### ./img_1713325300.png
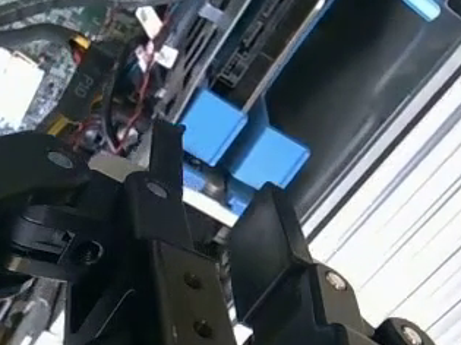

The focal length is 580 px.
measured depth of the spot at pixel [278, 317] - 4.9 inches
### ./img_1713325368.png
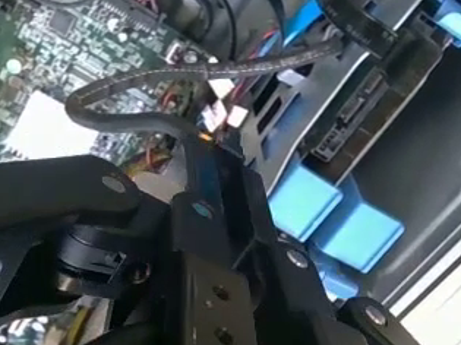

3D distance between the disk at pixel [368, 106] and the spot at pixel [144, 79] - 3.2 inches
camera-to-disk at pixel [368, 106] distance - 8.4 inches
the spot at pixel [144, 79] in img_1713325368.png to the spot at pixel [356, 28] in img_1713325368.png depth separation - 2.6 inches
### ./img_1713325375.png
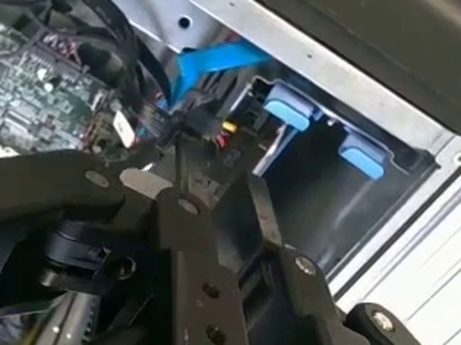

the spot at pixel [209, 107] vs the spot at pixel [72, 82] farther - the spot at pixel [72, 82]
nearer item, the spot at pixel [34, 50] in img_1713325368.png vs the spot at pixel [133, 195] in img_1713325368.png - the spot at pixel [133, 195] in img_1713325368.png
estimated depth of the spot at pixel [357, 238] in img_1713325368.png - 9.2 inches
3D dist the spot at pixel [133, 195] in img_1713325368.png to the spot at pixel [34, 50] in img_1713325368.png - 9.8 inches
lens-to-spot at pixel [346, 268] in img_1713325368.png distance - 9.5 inches
